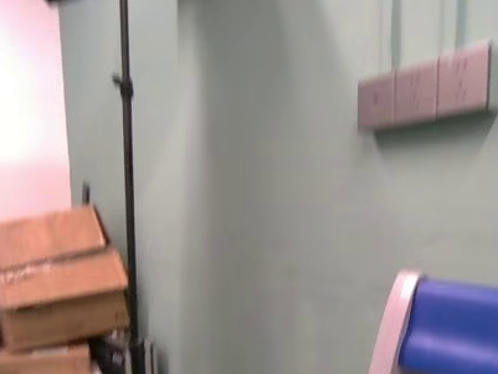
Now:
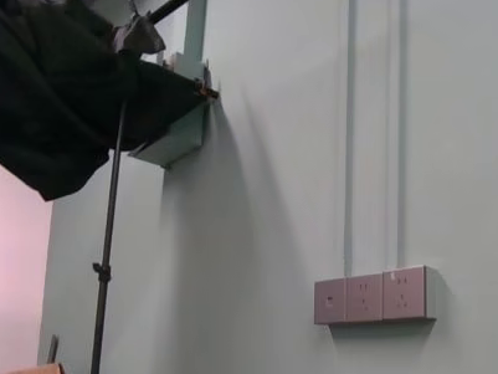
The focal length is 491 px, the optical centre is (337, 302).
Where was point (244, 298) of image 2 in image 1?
[277, 114]
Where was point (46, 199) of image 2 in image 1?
[49, 1]
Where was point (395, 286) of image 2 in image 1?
[453, 72]
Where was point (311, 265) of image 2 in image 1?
[352, 61]
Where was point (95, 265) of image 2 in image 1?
[114, 79]
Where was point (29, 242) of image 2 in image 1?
[42, 83]
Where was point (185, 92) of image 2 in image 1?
out of view
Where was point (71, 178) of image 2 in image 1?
out of view
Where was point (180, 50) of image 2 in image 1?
out of view
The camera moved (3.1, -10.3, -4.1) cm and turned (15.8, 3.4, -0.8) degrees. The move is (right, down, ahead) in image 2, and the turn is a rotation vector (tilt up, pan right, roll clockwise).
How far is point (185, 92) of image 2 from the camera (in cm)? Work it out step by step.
Same point in image 1: out of view, so can't triangulate
Depth by eye ~ 123.8 cm
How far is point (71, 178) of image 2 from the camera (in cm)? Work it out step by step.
Same point in image 1: out of view, so can't triangulate
Depth by eye ~ 117.6 cm
